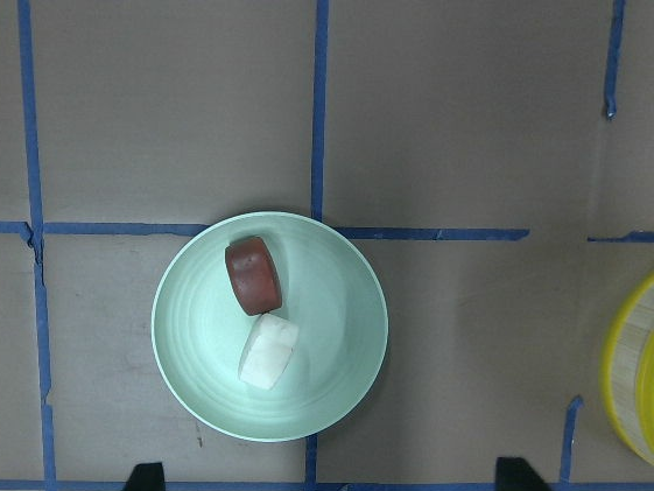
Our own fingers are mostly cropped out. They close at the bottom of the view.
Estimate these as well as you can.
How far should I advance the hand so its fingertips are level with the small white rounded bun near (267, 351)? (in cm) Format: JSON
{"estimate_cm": 27.1}
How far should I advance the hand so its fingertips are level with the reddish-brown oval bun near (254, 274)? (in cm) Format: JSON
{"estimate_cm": 27.7}
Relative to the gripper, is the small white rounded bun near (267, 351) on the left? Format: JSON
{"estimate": true}
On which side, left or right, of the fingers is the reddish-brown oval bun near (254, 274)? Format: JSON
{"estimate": "left"}
